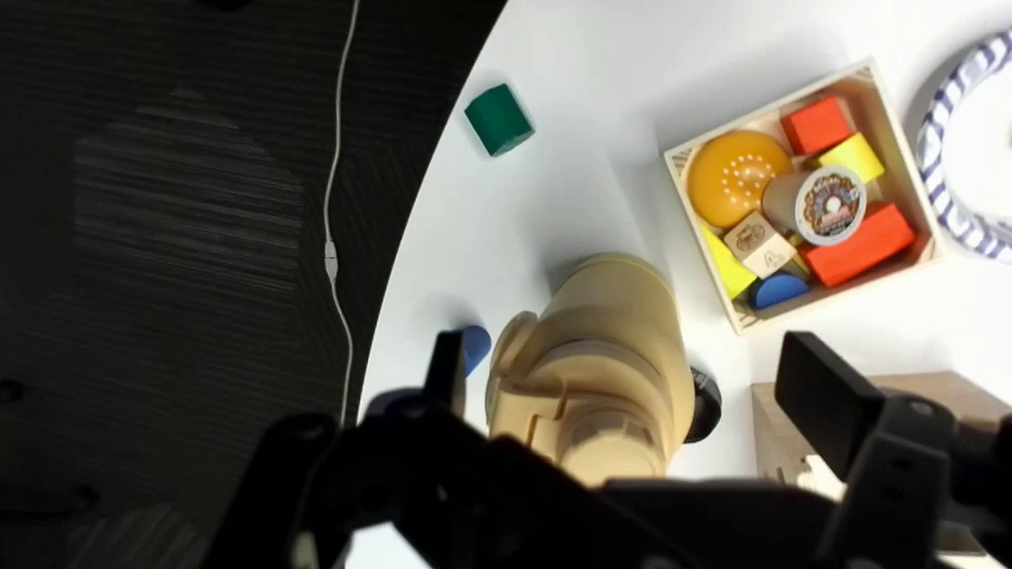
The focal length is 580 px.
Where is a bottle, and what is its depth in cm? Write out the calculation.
Position in the image: (609, 324)
Edges: (511, 319), (694, 412)
Apparent size = √((694 − 511)² + (412 − 319)²) = 205 px
True size ≈ 9.3 cm
Depth = focal length × true size ÷ apparent size = 580 × 9.3 ÷ 205 = 26.3 cm
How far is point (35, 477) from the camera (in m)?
1.88
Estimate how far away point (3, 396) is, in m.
1.79
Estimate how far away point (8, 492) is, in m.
1.92
